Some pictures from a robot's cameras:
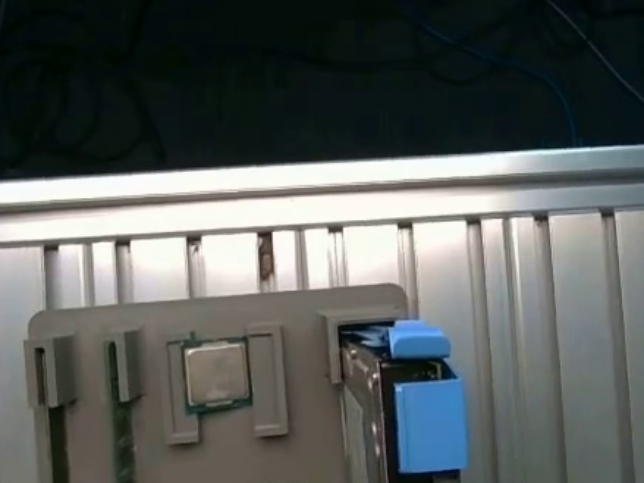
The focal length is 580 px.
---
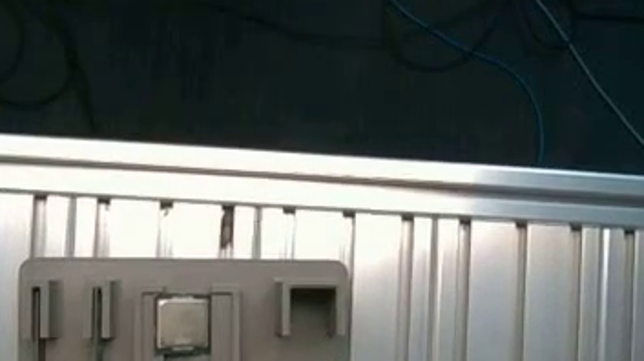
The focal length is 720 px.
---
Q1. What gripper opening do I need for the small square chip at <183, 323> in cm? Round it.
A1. 3 centimeters.

